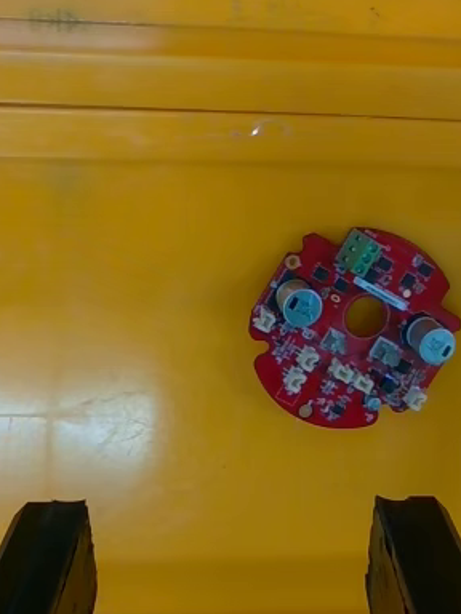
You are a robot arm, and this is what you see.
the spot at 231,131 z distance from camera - 17.9 cm
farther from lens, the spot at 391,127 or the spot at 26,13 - the spot at 26,13
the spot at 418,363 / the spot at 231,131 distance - 15.5 cm
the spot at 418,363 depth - 28.5 cm
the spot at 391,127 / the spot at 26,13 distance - 13.9 cm
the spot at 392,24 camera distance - 22.7 cm
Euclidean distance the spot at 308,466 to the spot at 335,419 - 4.3 cm
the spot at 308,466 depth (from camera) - 32.2 cm
